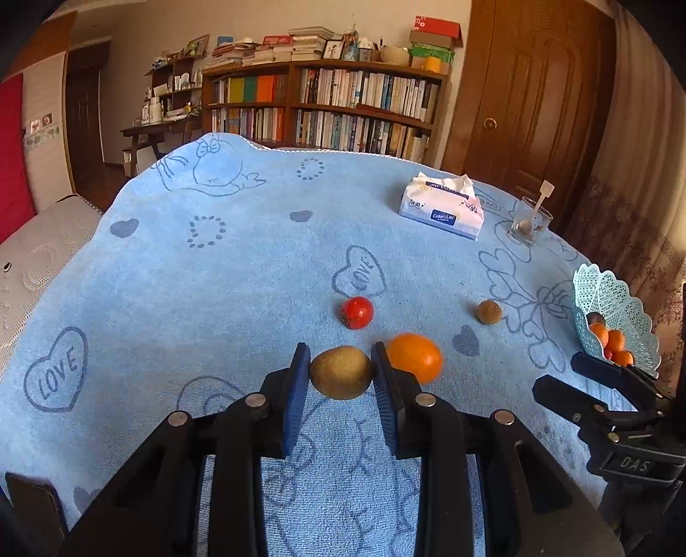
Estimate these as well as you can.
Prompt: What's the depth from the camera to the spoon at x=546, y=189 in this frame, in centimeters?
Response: 38.5 centimeters

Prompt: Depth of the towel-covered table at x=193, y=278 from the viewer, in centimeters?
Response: 22.8 centimeters

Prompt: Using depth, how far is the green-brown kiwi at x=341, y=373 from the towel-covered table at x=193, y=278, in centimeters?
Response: 19.3 centimeters

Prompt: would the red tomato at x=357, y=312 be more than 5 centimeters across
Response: no

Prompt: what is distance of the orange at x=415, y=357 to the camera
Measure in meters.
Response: 0.175 meters

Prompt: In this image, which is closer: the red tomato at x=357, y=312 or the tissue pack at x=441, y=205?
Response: the red tomato

